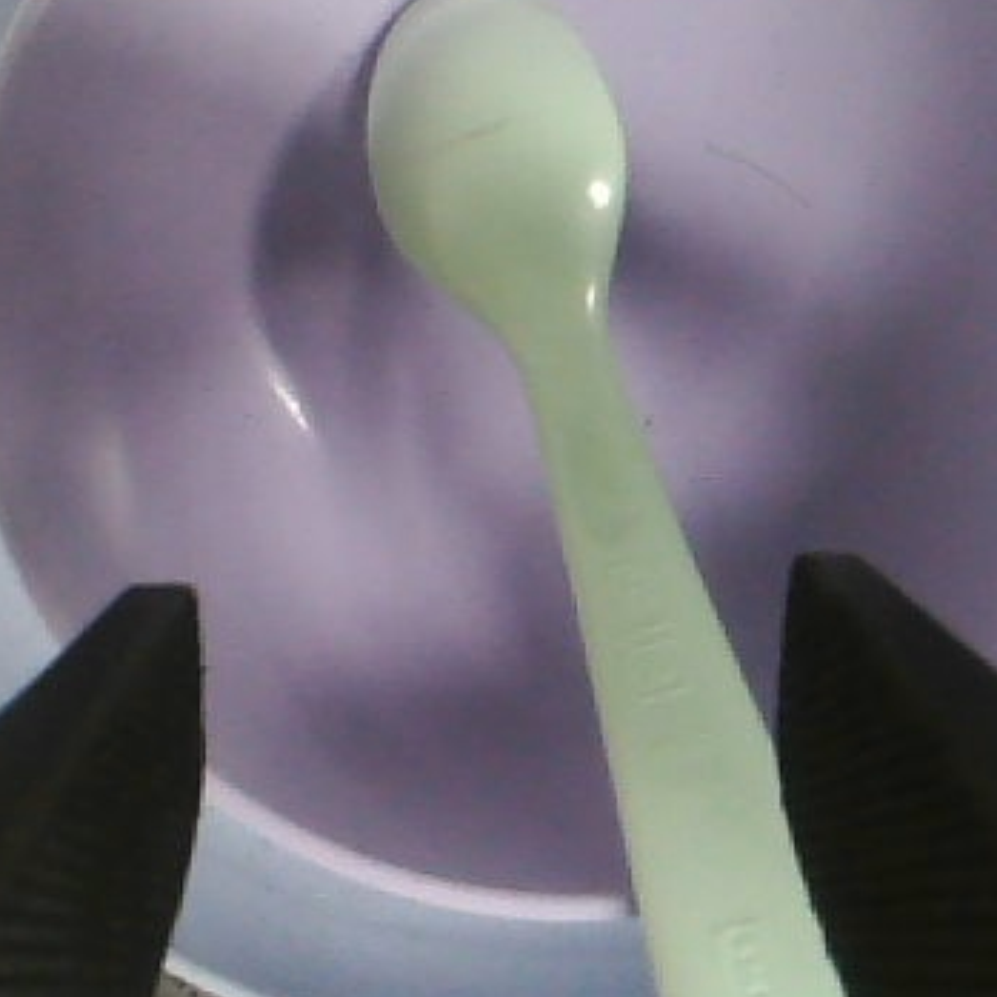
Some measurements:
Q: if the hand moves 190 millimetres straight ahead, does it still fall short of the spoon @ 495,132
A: no
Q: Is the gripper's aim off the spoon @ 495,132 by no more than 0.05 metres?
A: yes
